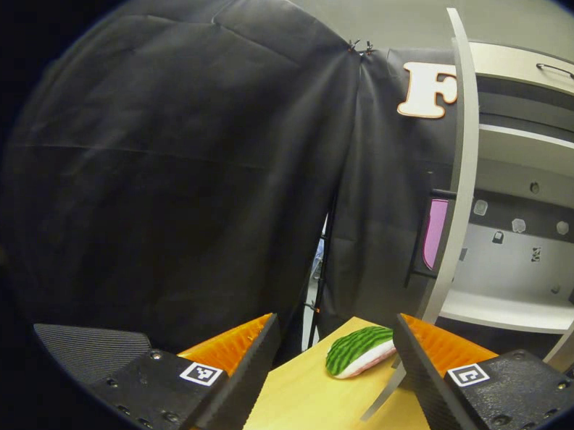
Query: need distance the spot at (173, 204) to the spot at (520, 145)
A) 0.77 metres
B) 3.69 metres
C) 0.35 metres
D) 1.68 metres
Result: A
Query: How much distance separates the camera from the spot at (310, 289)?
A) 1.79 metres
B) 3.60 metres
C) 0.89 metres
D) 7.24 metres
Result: C
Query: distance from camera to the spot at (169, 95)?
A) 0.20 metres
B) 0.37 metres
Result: B
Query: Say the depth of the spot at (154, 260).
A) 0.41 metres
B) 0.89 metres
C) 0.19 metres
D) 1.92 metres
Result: A
